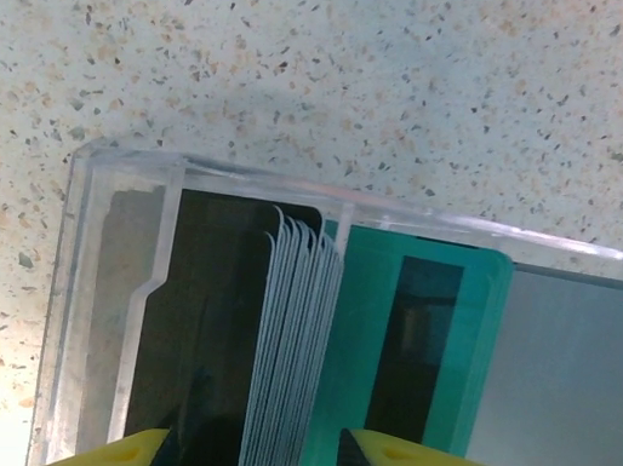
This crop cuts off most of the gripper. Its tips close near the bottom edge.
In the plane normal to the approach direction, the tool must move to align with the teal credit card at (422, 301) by 3.2 centimetres right and 2.7 centimetres up.
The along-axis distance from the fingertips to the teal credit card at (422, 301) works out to 1.3 centimetres.
